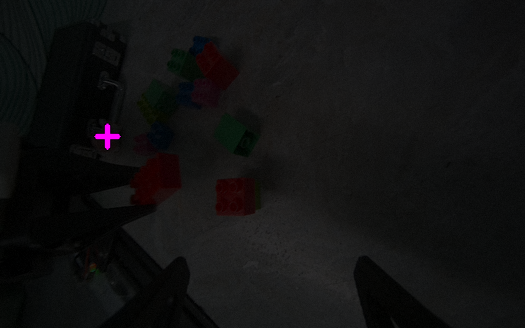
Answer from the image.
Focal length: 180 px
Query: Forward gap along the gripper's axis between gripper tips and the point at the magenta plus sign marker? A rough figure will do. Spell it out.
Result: twenty-eight centimetres
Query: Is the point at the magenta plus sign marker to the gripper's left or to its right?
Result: left
